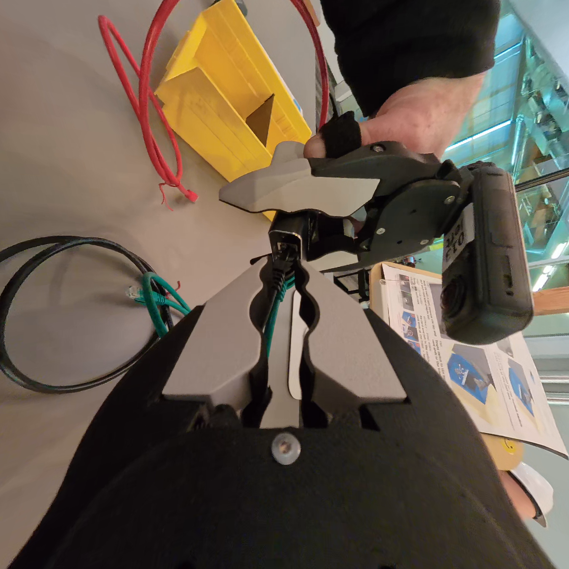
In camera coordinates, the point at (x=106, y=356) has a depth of 22.7 cm.
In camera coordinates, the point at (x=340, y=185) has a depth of 13.5 cm.
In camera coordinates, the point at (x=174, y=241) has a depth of 31.3 cm.
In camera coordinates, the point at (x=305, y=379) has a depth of 7.6 cm.
